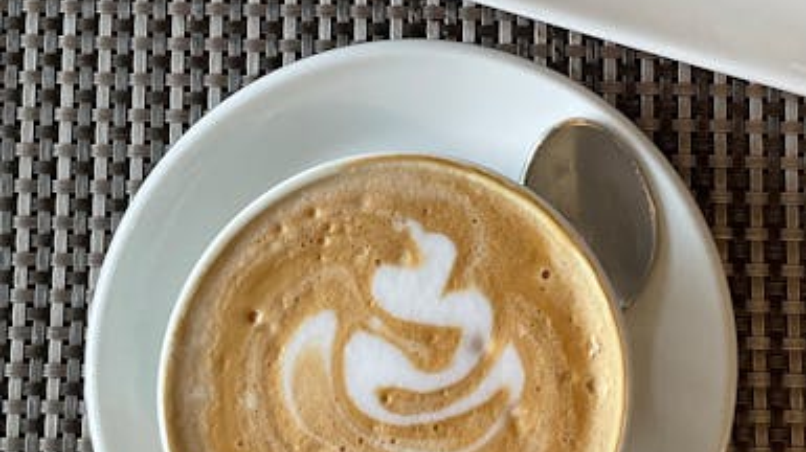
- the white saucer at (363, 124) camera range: 57cm.
